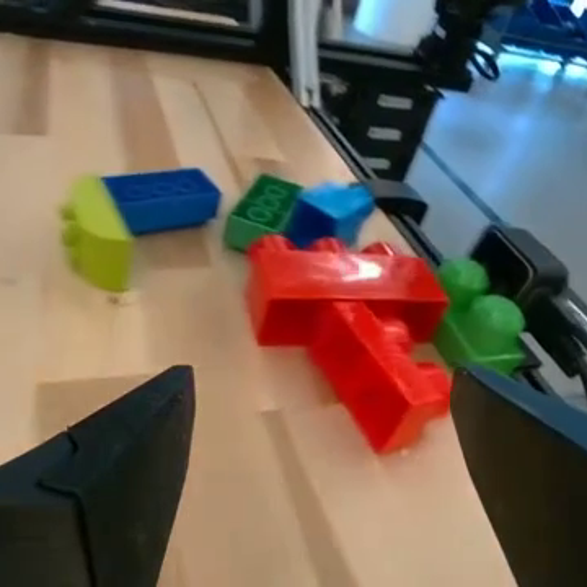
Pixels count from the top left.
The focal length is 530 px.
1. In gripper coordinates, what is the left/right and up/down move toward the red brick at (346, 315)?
Right by 1.8 cm, down by 3.4 cm
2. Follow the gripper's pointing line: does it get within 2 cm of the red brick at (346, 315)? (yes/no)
No
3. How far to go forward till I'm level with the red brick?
12.6 cm
